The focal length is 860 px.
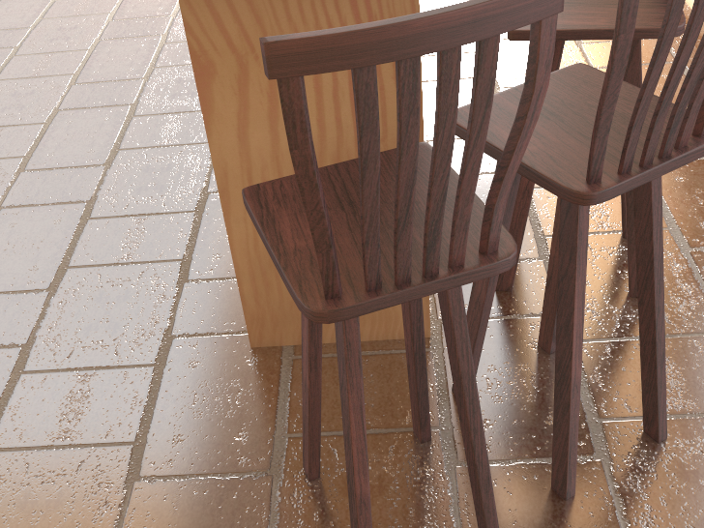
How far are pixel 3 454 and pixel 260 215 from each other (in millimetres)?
1221

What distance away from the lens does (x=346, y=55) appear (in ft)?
3.41

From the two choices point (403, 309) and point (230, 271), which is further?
point (230, 271)

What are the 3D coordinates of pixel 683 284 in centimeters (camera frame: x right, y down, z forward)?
(101, 6, 263)

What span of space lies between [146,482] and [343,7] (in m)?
1.27

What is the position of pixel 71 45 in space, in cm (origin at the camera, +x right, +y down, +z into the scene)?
(-151, -117, 459)

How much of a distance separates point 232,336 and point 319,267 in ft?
4.43

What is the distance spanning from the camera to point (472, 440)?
1706 millimetres

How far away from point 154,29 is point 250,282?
2.75 metres

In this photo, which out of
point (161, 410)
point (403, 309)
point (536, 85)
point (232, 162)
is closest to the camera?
point (536, 85)

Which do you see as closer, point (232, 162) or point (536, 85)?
point (536, 85)

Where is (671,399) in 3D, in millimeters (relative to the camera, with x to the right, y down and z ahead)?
(839, 357, 2264)

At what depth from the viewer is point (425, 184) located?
1.61m

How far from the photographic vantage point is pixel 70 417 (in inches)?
94.0

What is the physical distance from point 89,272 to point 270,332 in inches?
31.4

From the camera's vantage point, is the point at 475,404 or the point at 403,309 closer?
the point at 475,404

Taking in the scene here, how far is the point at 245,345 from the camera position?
257 centimetres

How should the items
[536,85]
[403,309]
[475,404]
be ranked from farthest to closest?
1. [403,309]
2. [475,404]
3. [536,85]

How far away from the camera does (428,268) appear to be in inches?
54.0

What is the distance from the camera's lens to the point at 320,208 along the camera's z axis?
3.97ft

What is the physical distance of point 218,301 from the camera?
9.01 feet

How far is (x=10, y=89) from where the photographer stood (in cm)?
421

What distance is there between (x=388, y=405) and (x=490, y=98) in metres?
1.32
